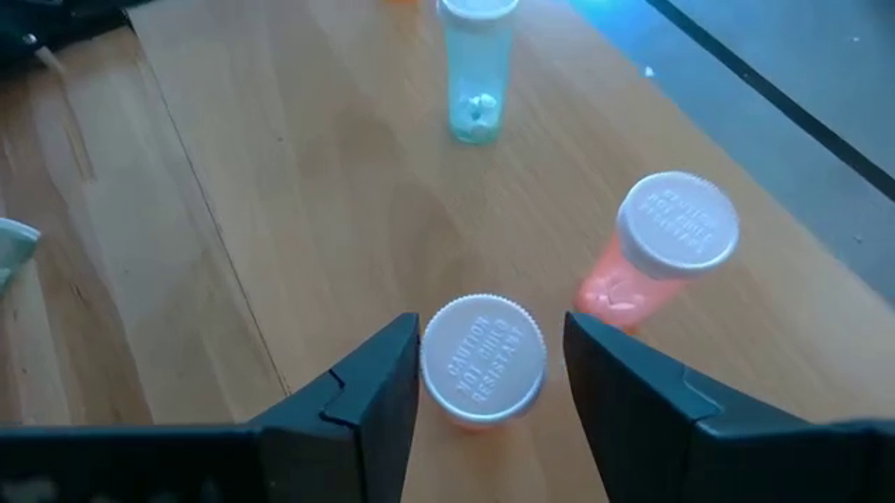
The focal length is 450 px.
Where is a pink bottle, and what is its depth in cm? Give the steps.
Pixel: (676, 236)
Opposite edges: (615, 232), (701, 275)
Apparent size = sqrt((701 - 615)^2 + (275 - 232)^2) = 96 px
True size: about 2.1 cm
Distance = focal length * true size / apparent size = 450 * 2.1 / 96 = 9.8 cm
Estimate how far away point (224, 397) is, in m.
0.29
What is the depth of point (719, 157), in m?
0.19
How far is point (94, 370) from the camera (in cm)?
29.8
